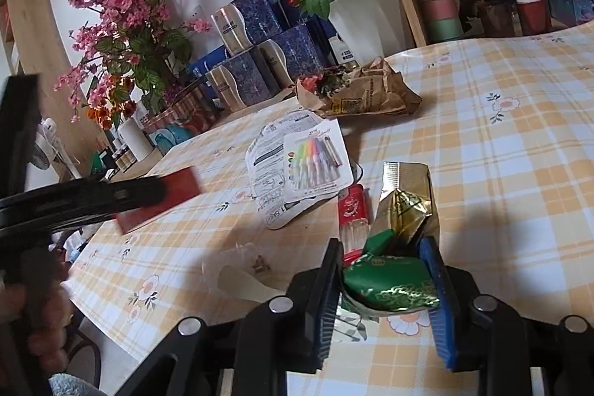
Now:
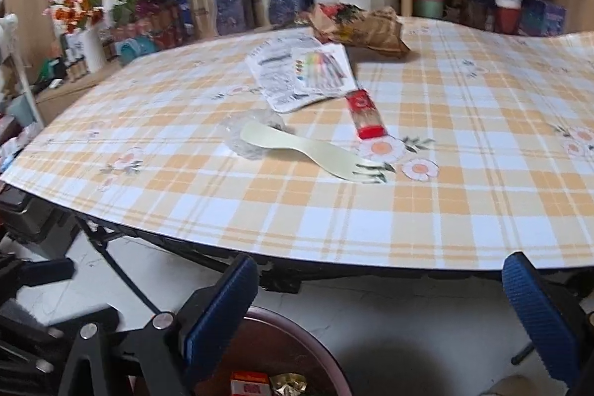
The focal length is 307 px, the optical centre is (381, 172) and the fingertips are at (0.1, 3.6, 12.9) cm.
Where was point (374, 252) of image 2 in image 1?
out of view
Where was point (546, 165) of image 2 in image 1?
out of view
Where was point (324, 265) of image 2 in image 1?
out of view
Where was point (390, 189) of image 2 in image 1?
[370, 350]
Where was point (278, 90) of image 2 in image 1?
[270, 198]
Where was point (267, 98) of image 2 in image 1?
[260, 210]
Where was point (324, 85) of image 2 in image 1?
[318, 183]
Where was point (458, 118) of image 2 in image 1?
[475, 206]
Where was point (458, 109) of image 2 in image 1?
[477, 188]
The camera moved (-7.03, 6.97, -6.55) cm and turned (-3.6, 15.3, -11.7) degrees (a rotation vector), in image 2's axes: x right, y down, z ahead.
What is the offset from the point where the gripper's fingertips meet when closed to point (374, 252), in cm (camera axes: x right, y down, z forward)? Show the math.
Match in image 1: out of view, so can't triangulate
Depth by eye ≈ 16.7 cm
Right of the camera = (x - centre x) × depth / focal length = (374 - 381) × 16.7 / 307 = -0.4 cm
Down from the camera = (y - centre y) × depth / focal length = (252 - 172) × 16.7 / 307 = 4.4 cm
Offset = (right, down, depth) - fingertips = (-0.4, 4.4, 16.7) - (0.1, 3.6, 12.9) = (-0.5, 0.8, 3.8) cm
Between the fingers? no
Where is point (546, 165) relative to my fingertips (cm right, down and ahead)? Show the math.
Match in image 1: out of view, so can't triangulate
Depth by eye ≈ 22.8 cm
Right of the camera ≈ 13.6 cm
Down from the camera ≈ -0.6 cm
Offset = (right, down, depth) - fingertips = (13.6, -0.6, 22.8) - (0.1, 3.6, 12.9) = (13.5, -4.2, 9.9) cm
Between the fingers? no
